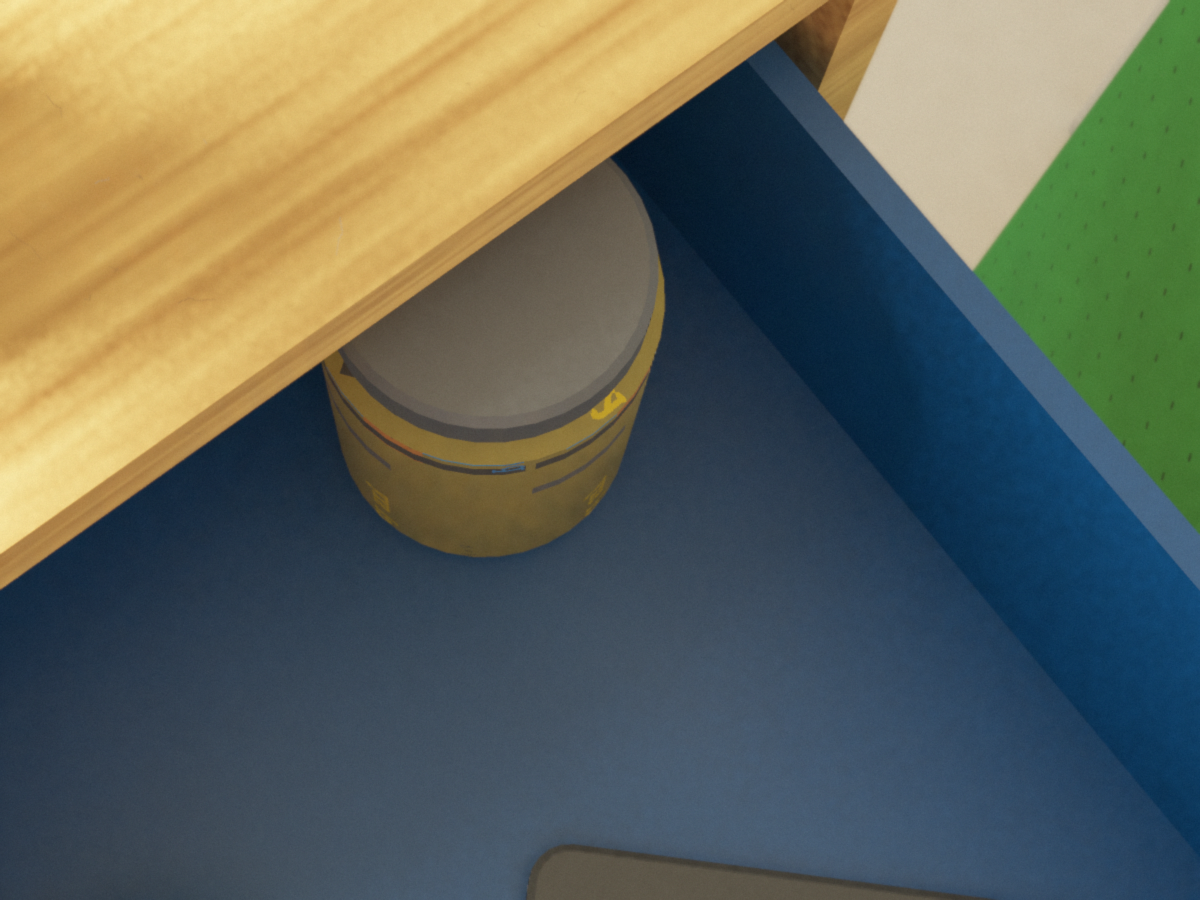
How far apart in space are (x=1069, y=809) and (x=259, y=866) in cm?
20.7

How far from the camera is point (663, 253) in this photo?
54.0 cm

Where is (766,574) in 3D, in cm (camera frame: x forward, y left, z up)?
(51.9, -4.4, -3.3)

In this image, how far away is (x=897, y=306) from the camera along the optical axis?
447 mm

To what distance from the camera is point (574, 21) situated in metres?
0.380

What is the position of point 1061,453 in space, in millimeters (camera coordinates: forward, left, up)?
(423, -99, -1)

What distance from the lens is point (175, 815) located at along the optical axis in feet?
1.619

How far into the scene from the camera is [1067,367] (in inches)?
34.19

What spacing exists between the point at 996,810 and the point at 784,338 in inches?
5.28

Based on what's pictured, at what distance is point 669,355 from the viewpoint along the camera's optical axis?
533mm

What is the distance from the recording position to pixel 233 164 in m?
0.368

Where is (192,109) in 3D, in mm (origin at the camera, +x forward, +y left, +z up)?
(370, 76, 64)

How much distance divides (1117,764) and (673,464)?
13.9cm

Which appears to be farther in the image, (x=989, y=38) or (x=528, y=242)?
(x=989, y=38)

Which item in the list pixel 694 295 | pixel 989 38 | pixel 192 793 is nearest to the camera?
pixel 192 793

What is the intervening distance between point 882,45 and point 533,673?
62.47 inches

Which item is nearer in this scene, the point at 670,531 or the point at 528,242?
the point at 528,242

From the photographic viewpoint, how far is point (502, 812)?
49.9 cm

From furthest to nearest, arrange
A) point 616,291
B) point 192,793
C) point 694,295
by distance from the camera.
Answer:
point 694,295
point 192,793
point 616,291

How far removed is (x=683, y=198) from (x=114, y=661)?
19.0 cm

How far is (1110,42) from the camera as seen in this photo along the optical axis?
79.25 inches

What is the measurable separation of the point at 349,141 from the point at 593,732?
0.193 meters
